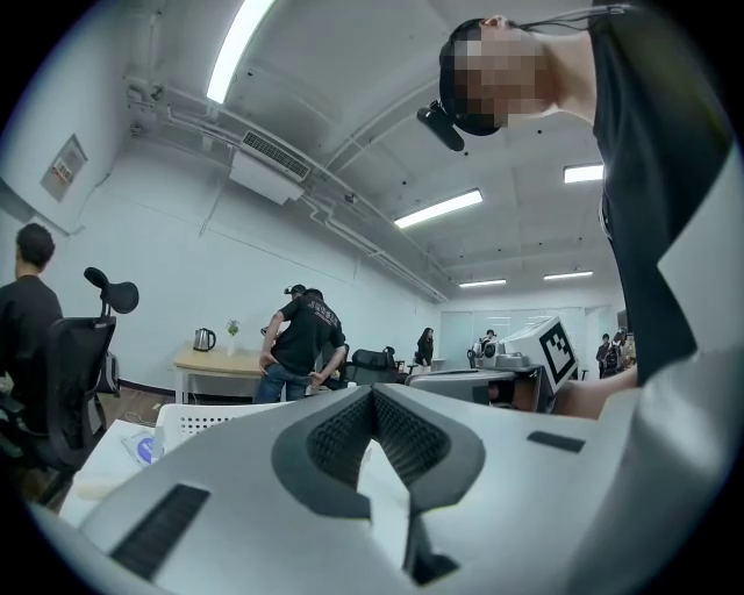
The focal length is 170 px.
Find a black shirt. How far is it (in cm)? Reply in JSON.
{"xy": [316, 325], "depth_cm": 131.6}
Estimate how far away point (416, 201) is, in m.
2.75
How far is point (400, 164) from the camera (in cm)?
230.1
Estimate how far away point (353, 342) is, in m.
3.45
